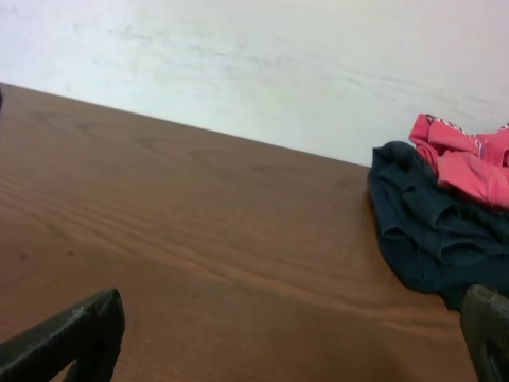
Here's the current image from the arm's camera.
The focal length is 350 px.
Pick whichever of the red garment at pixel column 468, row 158 and the cloth at pixel column 456, row 244 is closer to the fingertips. Answer in JSON.

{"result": "cloth"}

